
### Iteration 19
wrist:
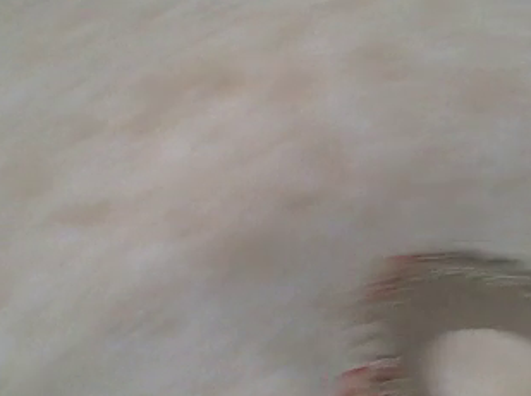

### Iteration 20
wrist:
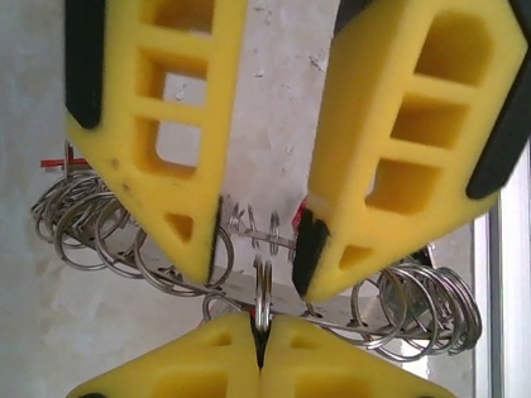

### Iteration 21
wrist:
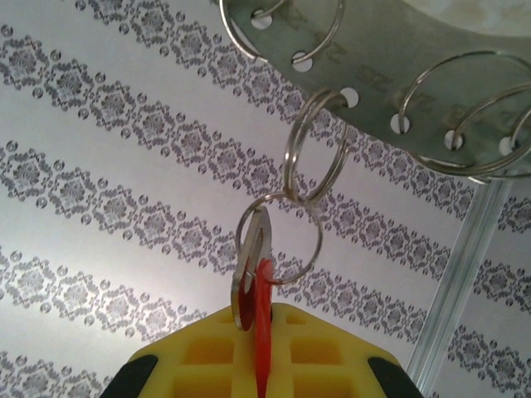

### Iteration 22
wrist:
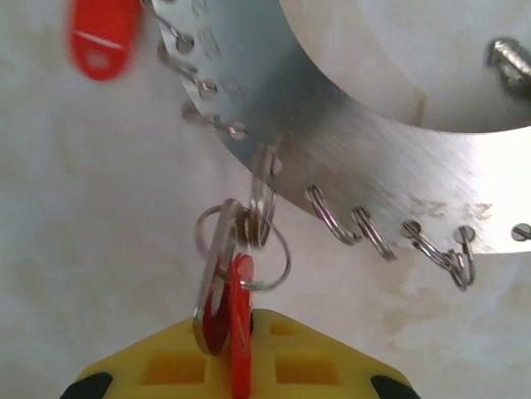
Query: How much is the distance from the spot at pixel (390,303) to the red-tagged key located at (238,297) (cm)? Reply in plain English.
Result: The actual distance between the spot at pixel (390,303) and the red-tagged key located at (238,297) is close to 8.8 cm.
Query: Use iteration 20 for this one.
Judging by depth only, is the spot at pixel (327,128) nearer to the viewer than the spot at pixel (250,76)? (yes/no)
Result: yes
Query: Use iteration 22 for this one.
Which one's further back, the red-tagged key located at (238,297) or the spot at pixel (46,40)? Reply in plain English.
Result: Comparing how far the red-tagged key located at (238,297) and the spot at pixel (46,40) are from the camera, the farther is the spot at pixel (46,40).
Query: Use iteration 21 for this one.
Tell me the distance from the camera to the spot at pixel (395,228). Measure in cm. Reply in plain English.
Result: The estimated depth of the spot at pixel (395,228) from the camera is 61.5 cm.
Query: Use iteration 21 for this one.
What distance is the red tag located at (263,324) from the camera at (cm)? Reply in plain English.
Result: The camera is separated from the red tag located at (263,324) by 6.5 cm.
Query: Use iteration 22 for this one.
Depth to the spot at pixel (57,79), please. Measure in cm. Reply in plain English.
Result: The spot at pixel (57,79) is at a depth of 12.4 cm.
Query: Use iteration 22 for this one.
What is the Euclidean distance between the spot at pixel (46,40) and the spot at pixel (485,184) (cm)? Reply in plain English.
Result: The actual distance between the spot at pixel (46,40) and the spot at pixel (485,184) is close to 13.1 cm.
